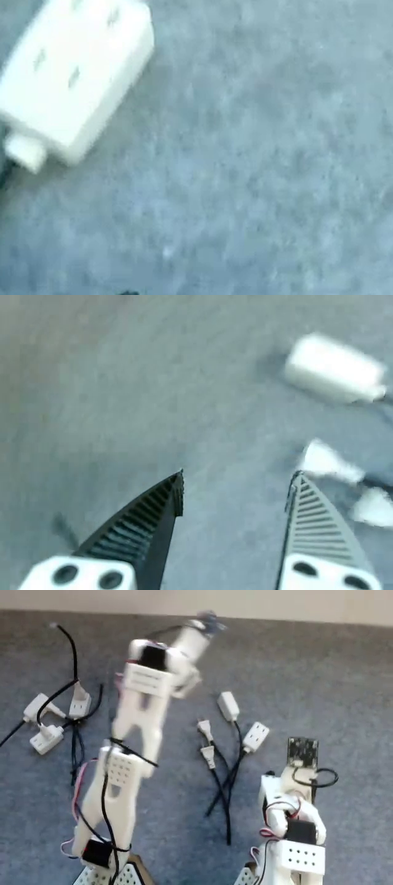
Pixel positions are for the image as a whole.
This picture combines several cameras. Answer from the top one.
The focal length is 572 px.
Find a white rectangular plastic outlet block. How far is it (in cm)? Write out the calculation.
Position in the image: (72, 66)
Opposite edges: (18, 41), (117, 107)
Size in pixels = √((117 − 18)² + (107 − 41)²) = 119 px
Physical size ≈ 3.3 cm
Depth = focal length × physical size / size in pixels = 572 × 3.3 / 119 = 15.9 cm
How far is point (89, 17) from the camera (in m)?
0.164
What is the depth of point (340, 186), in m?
0.171
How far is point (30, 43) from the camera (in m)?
0.162
